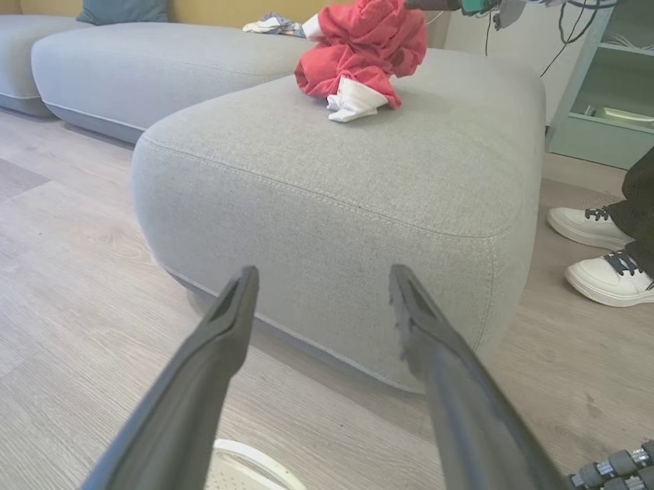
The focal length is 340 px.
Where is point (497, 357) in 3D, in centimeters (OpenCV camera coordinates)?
(30.3, 20.1, 59.0)

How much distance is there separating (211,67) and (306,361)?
0.76m

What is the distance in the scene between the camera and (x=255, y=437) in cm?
47.7

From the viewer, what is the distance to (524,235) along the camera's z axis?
35.2cm

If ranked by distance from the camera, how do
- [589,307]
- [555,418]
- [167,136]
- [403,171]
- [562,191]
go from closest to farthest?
1. [403,171]
2. [167,136]
3. [555,418]
4. [589,307]
5. [562,191]

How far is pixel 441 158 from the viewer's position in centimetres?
37.0

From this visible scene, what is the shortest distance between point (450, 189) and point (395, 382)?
247mm

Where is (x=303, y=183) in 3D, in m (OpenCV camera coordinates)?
(-0.026, -0.067, 0.361)

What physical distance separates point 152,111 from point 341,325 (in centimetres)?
96.6

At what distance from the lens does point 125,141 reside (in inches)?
46.56

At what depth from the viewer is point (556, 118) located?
1.32 metres

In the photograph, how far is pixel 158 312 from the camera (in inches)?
25.31

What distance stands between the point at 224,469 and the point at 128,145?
1.25 m

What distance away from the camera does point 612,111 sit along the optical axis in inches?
48.58

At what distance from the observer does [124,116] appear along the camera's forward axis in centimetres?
108.6

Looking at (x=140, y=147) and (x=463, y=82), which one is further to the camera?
(x=463, y=82)

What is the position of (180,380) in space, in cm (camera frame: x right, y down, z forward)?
(-3.0, 2.7, 6.8)

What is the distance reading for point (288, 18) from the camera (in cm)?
119.1

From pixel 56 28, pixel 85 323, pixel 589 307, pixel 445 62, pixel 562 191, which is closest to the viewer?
pixel 85 323

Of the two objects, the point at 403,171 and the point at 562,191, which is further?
the point at 562,191

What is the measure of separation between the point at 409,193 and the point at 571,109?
1.42m

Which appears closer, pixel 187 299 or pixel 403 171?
pixel 403 171

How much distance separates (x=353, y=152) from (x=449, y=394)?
337 millimetres
